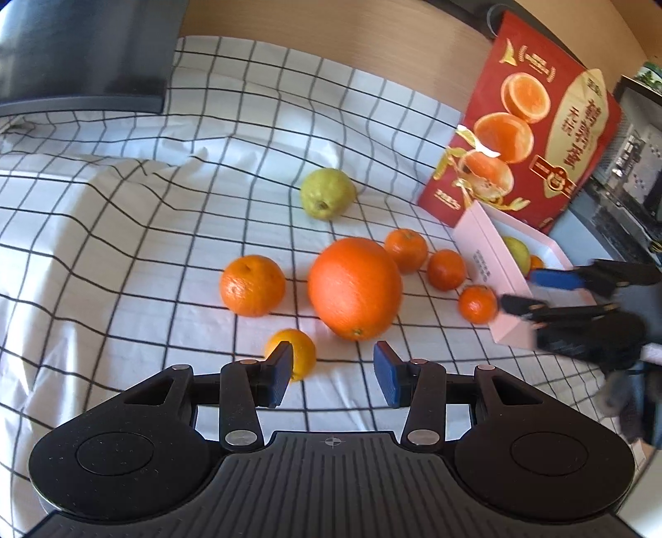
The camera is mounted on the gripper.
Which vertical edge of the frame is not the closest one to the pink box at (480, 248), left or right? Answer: left
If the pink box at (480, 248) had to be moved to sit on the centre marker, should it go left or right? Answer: left
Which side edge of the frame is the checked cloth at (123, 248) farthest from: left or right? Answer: right
